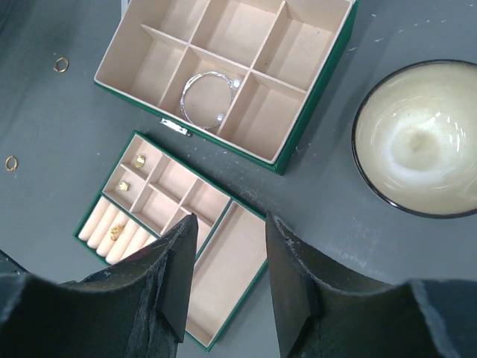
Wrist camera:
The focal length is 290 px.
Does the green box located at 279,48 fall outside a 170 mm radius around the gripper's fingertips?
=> Yes.
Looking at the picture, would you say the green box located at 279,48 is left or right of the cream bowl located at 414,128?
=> left
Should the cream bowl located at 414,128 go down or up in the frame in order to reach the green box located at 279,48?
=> up
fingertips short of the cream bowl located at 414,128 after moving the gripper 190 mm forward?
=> No.
